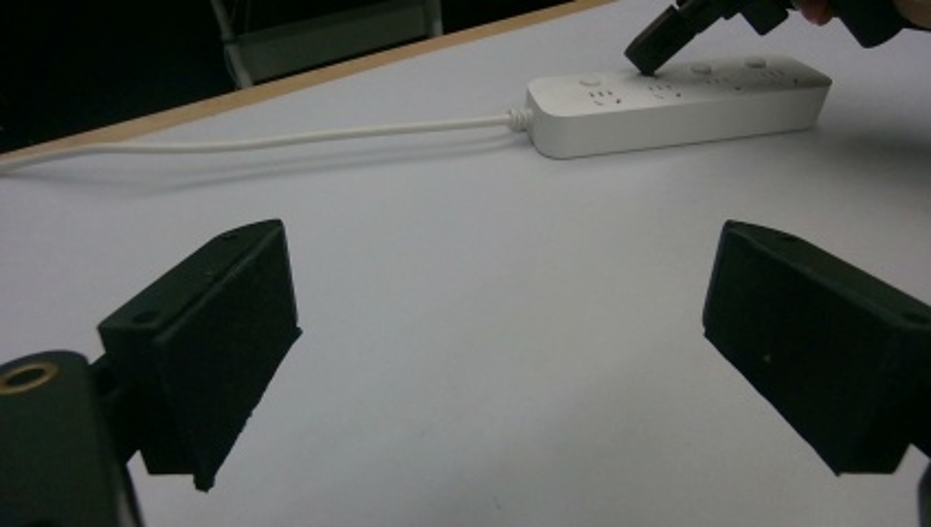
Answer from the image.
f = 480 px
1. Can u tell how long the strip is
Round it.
20 centimeters
